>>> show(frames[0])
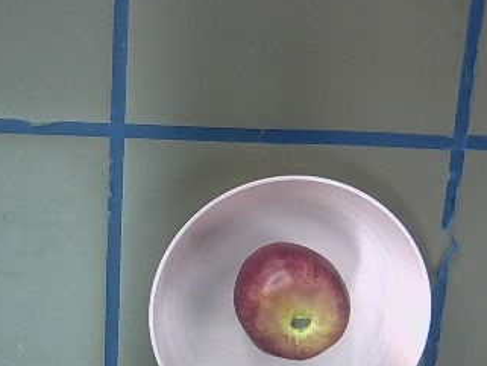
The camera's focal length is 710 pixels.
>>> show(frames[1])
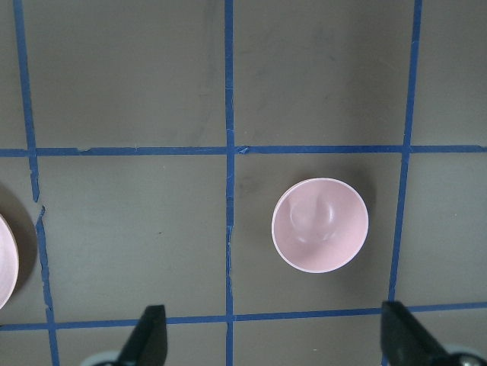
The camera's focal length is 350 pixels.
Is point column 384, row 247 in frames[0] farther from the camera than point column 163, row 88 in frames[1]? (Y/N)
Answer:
Y
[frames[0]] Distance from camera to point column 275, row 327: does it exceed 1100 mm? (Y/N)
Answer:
N
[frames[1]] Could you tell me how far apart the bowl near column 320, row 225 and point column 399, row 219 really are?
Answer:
114 mm
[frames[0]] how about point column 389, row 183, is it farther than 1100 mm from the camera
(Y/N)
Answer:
N
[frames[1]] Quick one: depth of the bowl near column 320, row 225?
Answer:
474 mm
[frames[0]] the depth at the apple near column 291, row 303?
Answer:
437 mm
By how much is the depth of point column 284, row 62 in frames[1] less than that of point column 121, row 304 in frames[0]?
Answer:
69 mm
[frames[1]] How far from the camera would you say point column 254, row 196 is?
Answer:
464 mm
